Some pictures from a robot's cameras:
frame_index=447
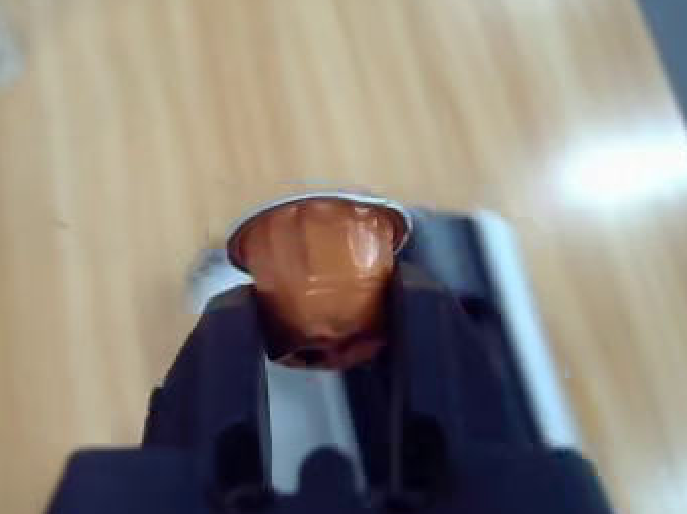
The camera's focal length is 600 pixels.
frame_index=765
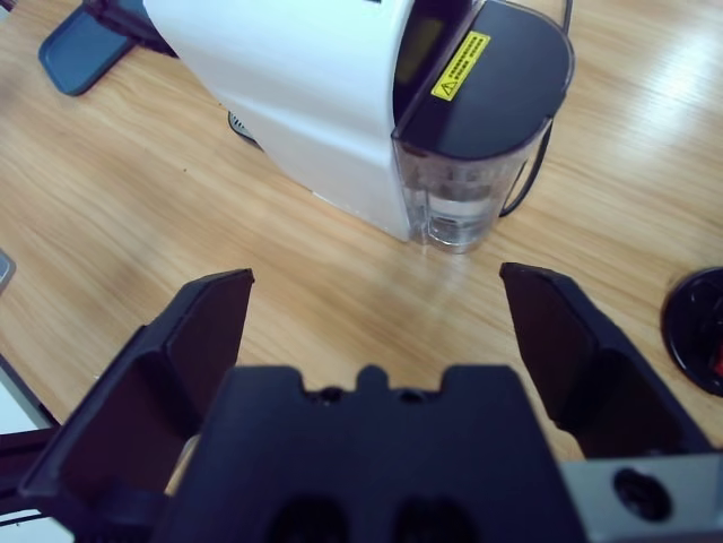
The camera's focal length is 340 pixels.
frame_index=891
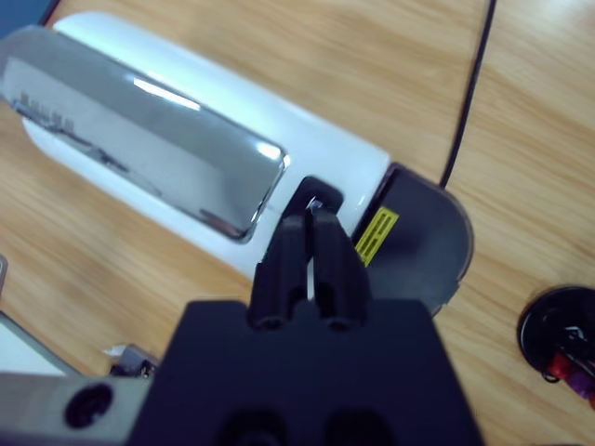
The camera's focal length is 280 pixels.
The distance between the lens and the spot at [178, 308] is 40 cm.
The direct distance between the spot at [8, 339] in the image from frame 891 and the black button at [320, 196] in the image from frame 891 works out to 67 cm.
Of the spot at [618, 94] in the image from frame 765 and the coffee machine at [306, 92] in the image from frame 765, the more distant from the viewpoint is the spot at [618, 94] in the image from frame 765.
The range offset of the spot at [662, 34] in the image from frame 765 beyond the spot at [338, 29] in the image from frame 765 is 19 cm.
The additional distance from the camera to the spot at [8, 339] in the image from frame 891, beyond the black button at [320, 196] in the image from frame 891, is 35 cm.
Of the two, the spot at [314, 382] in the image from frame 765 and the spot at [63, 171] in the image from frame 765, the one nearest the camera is the spot at [314, 382] in the image from frame 765.
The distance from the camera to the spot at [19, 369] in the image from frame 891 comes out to 47 cm.
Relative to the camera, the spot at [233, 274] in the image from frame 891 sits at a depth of 38 cm.
